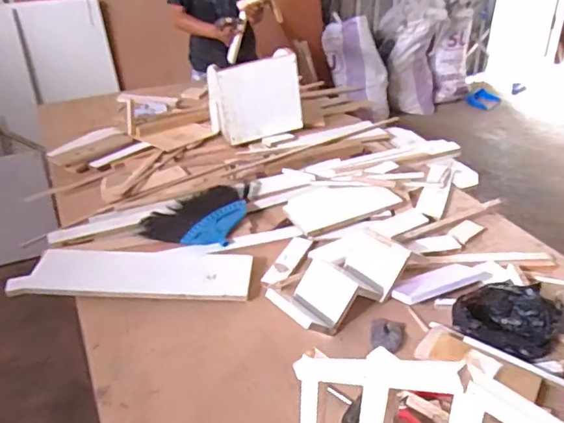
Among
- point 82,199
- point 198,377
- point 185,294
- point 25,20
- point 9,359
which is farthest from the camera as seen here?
point 25,20

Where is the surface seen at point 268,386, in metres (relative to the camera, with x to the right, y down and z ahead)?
(-0.027, 0.342, 1.001)

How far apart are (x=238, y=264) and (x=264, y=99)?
0.680 m

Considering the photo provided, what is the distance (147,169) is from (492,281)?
1.038m

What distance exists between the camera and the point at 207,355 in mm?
1066

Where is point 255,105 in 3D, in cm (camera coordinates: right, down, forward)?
(-8.8, -35.7, 172.2)

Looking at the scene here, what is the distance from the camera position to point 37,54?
2.358 metres

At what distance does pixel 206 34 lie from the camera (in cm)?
218.3

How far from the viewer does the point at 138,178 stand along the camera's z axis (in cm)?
154.9

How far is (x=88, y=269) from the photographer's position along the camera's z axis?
1.209 meters

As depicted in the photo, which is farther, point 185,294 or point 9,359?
point 9,359

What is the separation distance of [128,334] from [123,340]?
0.058 feet

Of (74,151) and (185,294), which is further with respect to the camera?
(74,151)

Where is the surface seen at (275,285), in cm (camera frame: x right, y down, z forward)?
(-1.6, 17.5, 121.6)

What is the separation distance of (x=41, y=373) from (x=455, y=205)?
154.9cm

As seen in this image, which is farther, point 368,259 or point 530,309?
point 368,259

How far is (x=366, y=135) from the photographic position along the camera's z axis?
1.800 meters

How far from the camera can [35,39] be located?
7.698 feet

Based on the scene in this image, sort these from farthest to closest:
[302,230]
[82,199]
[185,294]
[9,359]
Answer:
[9,359], [82,199], [302,230], [185,294]

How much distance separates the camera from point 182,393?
3.221ft

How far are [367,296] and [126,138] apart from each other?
103.5 cm

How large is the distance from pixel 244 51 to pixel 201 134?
67.1cm

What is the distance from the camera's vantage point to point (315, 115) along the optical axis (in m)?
1.911
